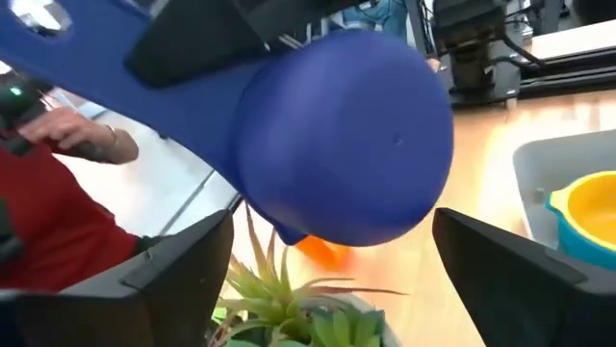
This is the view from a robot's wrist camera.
Query: First claim: the purple cup near (x=336, y=135) is nearer the camera than the yellow cup near (x=588, y=208). Second claim: the yellow cup near (x=588, y=208) is nearer the camera than the purple cup near (x=336, y=135). Which is false, the second claim or the first claim?
Result: the second claim
Query: If you tore the picture into two strips with a vertical tear separating the yellow cup near (x=588, y=208) from the purple cup near (x=336, y=135), which strip would the yellow cup near (x=588, y=208) be on, the right or left strip?
Result: right
Query: If a point cloud filter discards everything nearer than a cutoff distance, which of the yellow cup near (x=588, y=208) or the purple cup near (x=336, y=135) could survive while the other is cut?
Result: the yellow cup
Query: If someone slid the yellow cup near (x=588, y=208) farther out on the gripper's same side, would it move left or right as seen by the camera?
Result: right
